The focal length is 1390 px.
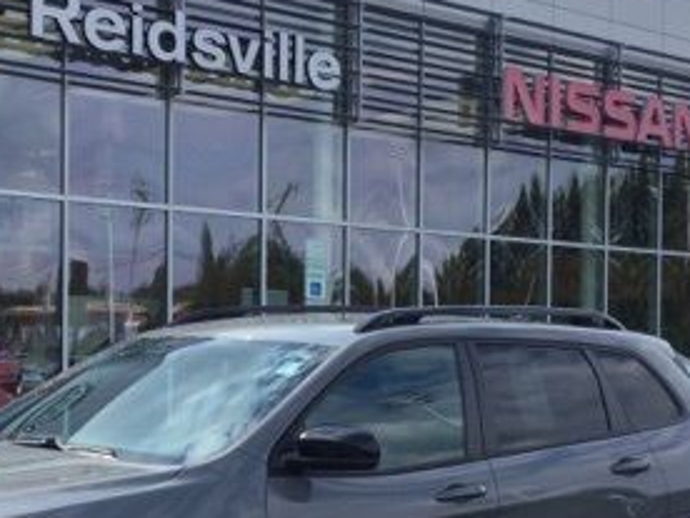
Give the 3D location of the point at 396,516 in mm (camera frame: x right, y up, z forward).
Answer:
(179, -896, 4824)

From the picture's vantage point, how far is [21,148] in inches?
647

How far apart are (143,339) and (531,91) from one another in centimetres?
1775

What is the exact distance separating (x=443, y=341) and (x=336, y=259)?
1468 centimetres

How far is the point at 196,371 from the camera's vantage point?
5180 millimetres

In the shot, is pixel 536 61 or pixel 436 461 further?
pixel 536 61

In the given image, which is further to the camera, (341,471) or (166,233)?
(166,233)

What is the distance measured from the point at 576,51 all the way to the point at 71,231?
10568mm

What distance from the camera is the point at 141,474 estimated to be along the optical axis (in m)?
4.35

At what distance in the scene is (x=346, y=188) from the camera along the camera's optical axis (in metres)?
20.1

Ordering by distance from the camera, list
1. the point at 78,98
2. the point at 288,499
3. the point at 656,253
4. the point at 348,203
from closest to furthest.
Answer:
the point at 288,499 < the point at 78,98 < the point at 348,203 < the point at 656,253

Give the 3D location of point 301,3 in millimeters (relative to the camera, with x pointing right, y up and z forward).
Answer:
(-617, 3484, 19394)

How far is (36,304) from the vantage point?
16394mm

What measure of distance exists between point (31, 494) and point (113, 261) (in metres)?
13.3

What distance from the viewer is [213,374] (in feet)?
16.8

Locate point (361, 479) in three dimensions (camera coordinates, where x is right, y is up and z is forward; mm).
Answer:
(57, -761, 4798)

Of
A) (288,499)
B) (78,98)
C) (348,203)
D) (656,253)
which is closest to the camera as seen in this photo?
(288,499)

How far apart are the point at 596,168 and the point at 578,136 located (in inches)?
33.9

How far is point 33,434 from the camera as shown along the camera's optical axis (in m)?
5.17

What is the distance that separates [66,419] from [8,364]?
143 inches

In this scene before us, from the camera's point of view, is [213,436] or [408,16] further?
[408,16]

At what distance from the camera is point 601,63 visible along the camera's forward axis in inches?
963

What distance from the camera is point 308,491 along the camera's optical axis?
4591 mm
